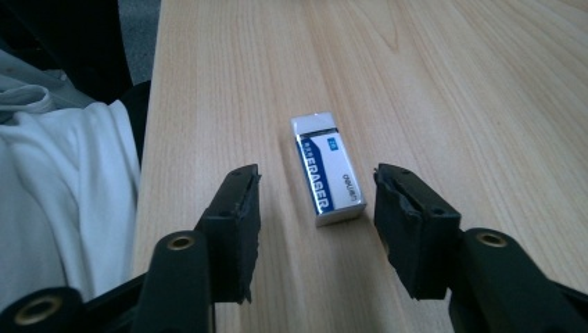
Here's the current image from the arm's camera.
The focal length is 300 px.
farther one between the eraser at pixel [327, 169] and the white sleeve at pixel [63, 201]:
The white sleeve.
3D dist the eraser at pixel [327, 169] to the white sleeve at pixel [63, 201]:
15 cm.
